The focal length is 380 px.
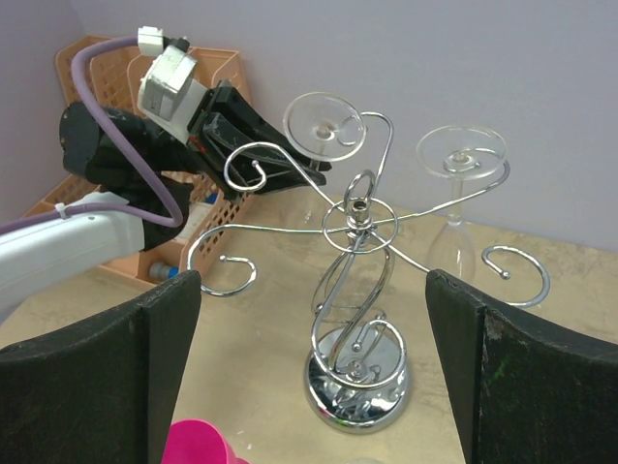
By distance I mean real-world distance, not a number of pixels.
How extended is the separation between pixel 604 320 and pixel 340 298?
393mm

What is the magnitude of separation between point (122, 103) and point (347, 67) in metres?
0.431

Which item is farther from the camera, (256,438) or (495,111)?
(495,111)

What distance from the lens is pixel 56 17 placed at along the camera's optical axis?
655 mm

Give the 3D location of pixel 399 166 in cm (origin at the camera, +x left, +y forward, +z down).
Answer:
(-16.0, 67.1, -11.6)

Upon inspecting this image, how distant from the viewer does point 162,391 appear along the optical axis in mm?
112

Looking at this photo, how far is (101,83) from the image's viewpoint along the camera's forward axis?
0.664 meters

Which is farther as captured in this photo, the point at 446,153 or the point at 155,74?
the point at 446,153

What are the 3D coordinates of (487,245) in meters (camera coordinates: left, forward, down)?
(-0.312, 0.655, 0.024)

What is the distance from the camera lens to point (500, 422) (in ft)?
0.293

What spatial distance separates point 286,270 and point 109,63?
47.7cm

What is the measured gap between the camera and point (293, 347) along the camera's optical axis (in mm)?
565

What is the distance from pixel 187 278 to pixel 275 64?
1.839 ft

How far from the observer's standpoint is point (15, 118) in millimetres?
632

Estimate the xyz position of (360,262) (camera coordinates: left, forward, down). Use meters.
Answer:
(-0.089, 0.655, 0.052)

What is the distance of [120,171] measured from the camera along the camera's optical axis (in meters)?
0.345

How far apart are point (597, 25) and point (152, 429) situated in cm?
57.5

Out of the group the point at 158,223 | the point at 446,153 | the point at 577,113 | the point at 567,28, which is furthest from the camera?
the point at 577,113

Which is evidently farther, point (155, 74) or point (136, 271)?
point (136, 271)

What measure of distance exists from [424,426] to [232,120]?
0.433 m

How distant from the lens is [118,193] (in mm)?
369

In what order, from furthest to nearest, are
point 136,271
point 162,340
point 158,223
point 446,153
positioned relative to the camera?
point 136,271
point 158,223
point 446,153
point 162,340

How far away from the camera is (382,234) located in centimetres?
69.1
